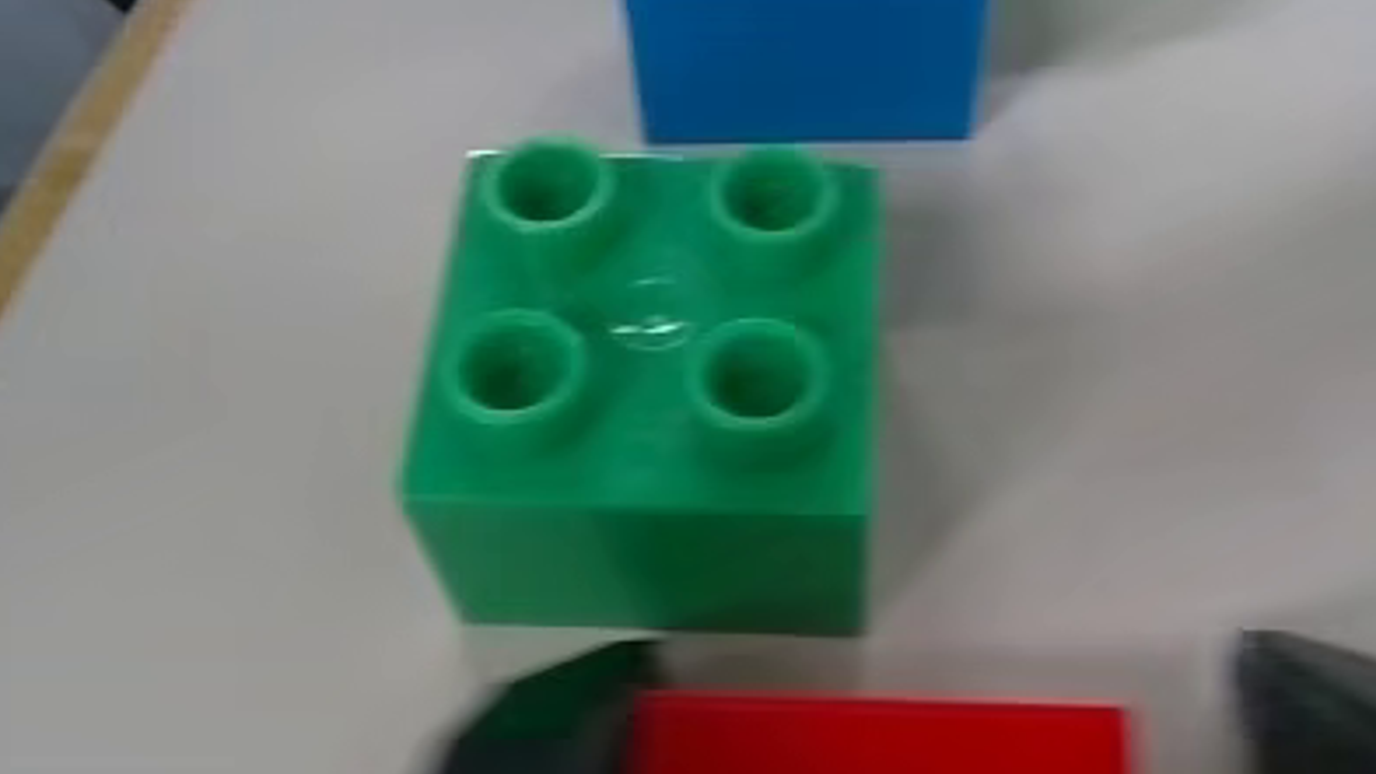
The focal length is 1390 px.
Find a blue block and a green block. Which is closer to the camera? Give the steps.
Blue block: pixel (810, 1), depth ≈ 11.6 cm
Green block: pixel (645, 411), depth ≈ 9.3 cm
Comparison: 9.3 < 11.6
Closer: green block
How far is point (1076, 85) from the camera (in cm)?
13.7
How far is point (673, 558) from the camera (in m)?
0.10
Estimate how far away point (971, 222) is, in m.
0.13
